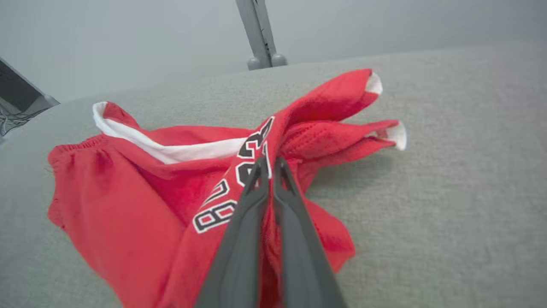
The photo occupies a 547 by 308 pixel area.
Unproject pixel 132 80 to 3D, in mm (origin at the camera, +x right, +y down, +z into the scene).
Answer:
(-471, -243, 698)

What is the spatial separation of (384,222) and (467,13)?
20.60 inches

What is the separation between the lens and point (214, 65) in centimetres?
59.9

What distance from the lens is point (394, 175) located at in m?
0.14

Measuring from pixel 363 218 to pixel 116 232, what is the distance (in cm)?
16.0

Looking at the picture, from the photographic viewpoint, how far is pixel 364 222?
127mm

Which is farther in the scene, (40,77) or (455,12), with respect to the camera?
(40,77)

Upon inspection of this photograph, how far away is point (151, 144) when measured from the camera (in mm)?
163

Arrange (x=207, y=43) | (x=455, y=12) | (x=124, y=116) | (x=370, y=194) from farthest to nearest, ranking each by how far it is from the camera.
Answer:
1. (x=207, y=43)
2. (x=455, y=12)
3. (x=124, y=116)
4. (x=370, y=194)

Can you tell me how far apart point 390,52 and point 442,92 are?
37.6 cm

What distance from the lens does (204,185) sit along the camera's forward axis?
158mm

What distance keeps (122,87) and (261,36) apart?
0.55 meters

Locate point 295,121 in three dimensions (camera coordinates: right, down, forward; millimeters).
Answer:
(14, -18, 123)

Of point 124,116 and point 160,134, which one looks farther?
point 124,116

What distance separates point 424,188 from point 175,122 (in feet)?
0.81

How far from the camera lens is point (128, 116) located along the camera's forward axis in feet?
0.70

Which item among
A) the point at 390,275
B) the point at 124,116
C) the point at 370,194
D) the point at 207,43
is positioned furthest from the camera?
the point at 207,43

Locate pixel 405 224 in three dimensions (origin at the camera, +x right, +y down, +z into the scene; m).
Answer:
(0.079, 0.043, 0.121)

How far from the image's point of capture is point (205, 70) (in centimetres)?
61.9

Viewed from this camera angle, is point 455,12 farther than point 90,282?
Yes

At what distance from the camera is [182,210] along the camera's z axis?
155 mm

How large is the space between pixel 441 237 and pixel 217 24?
1.896ft

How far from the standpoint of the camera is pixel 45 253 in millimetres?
175
